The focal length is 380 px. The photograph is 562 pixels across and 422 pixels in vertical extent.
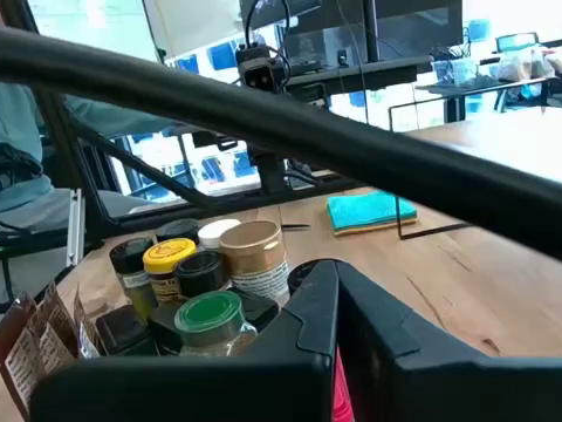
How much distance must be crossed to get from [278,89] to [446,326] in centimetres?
41.9

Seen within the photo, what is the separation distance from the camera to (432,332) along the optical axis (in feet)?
0.211

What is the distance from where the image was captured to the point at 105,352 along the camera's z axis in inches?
11.27

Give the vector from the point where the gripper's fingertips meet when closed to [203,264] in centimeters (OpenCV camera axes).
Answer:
(-8.4, 2.8, 23.0)

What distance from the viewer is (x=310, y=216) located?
2.155 ft

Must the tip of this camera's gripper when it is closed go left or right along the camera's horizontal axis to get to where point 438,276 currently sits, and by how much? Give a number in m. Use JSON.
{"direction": "right", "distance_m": 0.162}

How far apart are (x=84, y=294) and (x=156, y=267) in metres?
0.256

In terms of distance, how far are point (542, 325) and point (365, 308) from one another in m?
0.332

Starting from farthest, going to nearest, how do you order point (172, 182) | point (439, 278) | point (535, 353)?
point (172, 182) > point (439, 278) > point (535, 353)

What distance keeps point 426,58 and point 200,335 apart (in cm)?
124.2

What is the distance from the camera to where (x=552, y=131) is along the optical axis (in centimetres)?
86.5

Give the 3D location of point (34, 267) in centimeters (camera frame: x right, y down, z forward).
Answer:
(-45.0, 10.4, 71.0)

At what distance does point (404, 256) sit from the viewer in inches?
18.55

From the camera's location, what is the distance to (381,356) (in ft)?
0.205

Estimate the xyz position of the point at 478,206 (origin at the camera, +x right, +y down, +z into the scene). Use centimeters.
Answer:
(2.4, -0.1, 4.5)

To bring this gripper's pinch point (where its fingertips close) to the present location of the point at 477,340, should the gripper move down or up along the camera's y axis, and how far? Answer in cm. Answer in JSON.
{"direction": "down", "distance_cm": 9.3}

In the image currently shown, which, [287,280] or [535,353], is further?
[287,280]

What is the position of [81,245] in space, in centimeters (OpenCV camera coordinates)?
(-36.4, 6.3, 70.7)

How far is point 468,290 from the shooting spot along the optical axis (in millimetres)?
383

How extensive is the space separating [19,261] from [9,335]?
61.5 centimetres

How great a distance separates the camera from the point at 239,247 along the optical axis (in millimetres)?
340

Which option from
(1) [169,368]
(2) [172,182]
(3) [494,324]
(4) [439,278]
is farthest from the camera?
(2) [172,182]

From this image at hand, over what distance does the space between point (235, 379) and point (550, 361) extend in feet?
0.095

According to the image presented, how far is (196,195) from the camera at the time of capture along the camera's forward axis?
76.2 cm

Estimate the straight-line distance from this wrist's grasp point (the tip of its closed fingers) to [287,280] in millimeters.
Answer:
265

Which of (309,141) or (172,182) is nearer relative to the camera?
(309,141)

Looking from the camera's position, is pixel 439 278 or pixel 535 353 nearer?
pixel 535 353
